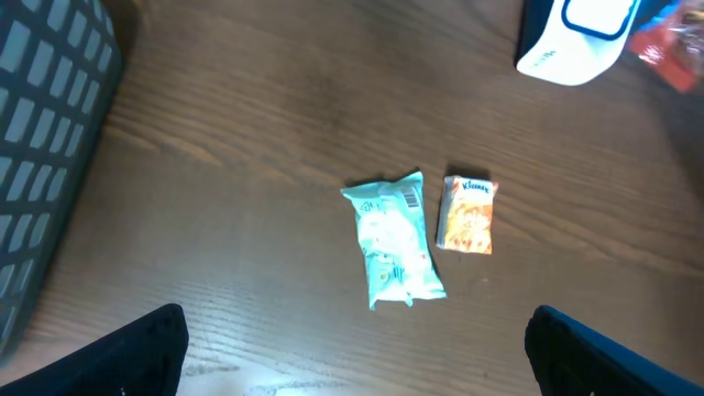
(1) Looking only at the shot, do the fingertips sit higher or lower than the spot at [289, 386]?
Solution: Higher.
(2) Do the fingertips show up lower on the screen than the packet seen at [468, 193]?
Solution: Yes.
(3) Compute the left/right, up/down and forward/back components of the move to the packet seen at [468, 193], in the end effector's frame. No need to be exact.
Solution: Right: 110 millimetres; down: 76 millimetres; forward: 245 millimetres.
